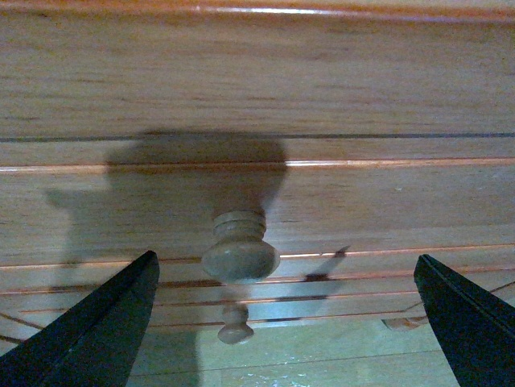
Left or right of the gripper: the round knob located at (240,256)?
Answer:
Left
